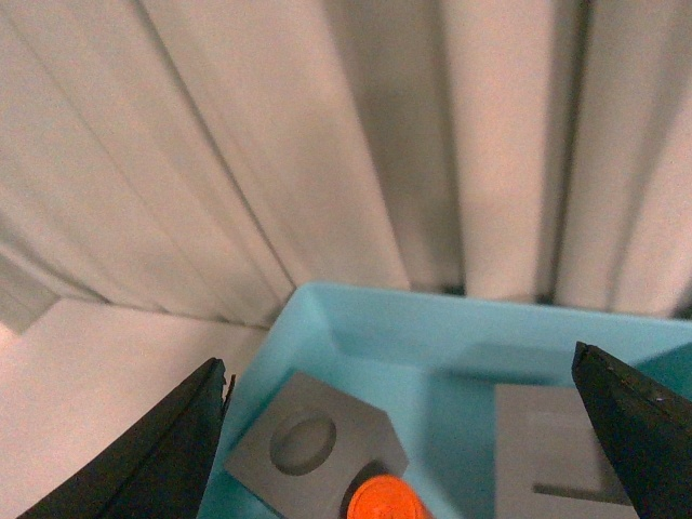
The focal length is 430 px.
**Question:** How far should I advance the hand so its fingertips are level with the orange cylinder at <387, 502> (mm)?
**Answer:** 76mm

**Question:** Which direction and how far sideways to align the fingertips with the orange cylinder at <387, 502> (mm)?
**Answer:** right: 17mm

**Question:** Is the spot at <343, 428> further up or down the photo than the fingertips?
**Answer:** down

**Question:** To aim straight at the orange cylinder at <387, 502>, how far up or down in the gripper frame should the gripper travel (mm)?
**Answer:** down: 184mm

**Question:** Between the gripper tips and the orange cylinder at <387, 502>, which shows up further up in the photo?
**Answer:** the gripper tips

